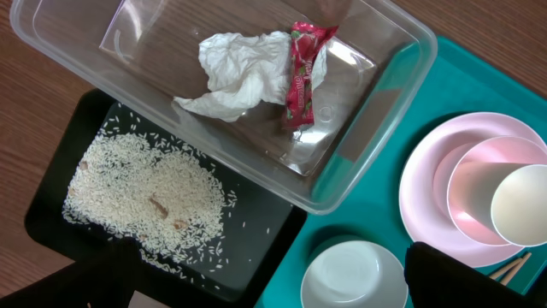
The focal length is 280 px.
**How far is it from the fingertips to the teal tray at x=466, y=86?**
34.6 cm.

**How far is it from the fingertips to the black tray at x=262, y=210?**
25.0 cm.

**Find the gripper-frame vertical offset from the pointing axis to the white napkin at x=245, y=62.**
Up: 3.2 cm.

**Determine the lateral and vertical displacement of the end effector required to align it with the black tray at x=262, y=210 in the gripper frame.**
Left: 1.5 cm, down: 13.9 cm.

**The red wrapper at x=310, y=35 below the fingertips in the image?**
No.

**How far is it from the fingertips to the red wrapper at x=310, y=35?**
25.9 cm.

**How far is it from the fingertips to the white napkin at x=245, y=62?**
23.2 cm.

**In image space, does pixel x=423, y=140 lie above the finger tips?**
Yes.

